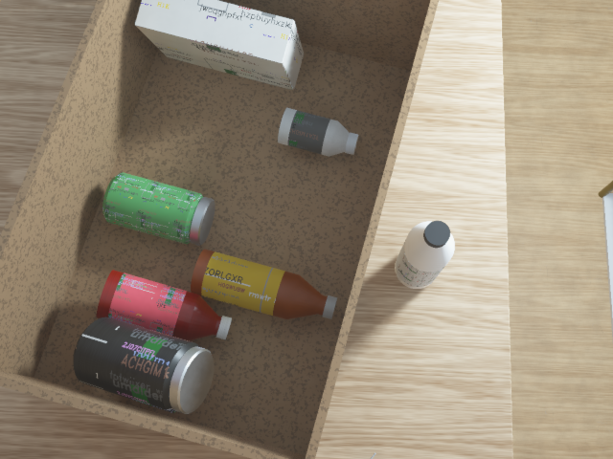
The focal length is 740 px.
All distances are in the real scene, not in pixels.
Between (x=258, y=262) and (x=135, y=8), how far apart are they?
0.383 meters

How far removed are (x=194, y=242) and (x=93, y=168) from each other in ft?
0.557

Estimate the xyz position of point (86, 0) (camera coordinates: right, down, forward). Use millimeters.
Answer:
(-340, -355, 1156)

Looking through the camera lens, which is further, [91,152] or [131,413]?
[91,152]

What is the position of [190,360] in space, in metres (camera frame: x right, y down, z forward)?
(-0.135, 0.153, 0.862)

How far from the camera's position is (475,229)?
1.051 metres

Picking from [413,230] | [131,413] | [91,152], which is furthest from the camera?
[91,152]

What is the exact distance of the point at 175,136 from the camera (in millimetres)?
1092

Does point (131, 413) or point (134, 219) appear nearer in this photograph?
point (131, 413)

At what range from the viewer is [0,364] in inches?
35.20

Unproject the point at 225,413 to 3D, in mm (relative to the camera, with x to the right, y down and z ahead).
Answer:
(-108, 246, 987)

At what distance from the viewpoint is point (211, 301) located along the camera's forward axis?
1.026 m

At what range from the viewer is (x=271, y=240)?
1048 millimetres

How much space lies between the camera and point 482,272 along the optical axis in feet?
3.395

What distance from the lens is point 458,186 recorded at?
1.068 metres

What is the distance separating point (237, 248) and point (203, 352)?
0.202 metres

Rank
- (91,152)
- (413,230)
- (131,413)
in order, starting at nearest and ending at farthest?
(131,413)
(413,230)
(91,152)

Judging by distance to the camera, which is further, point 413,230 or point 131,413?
point 413,230

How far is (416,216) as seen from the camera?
1.058m

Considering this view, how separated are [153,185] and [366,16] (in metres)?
0.371

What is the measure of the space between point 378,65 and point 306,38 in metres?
0.116

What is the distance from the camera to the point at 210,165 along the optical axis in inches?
42.47

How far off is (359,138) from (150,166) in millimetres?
307
